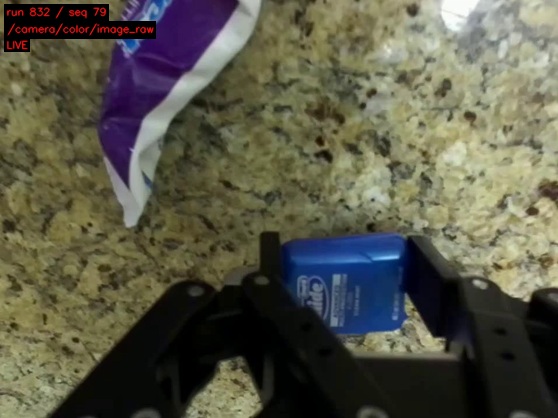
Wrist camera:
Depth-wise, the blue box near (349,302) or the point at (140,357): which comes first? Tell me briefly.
The point at (140,357) is closest.

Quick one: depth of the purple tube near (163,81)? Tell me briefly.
Roughly 0.147m from the viewpoint.

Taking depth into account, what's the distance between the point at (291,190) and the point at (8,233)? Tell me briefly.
About 0.146m.

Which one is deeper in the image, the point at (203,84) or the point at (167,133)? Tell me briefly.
Looks like the point at (167,133).

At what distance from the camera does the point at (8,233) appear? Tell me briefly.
Approximately 0.214m.

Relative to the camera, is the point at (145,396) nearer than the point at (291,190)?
Yep

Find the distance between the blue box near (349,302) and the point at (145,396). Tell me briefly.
I'd say 0.093m.

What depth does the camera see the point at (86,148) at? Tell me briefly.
Roughly 0.190m from the viewpoint.

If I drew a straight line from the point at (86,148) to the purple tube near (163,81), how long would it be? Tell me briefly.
approx 0.066m

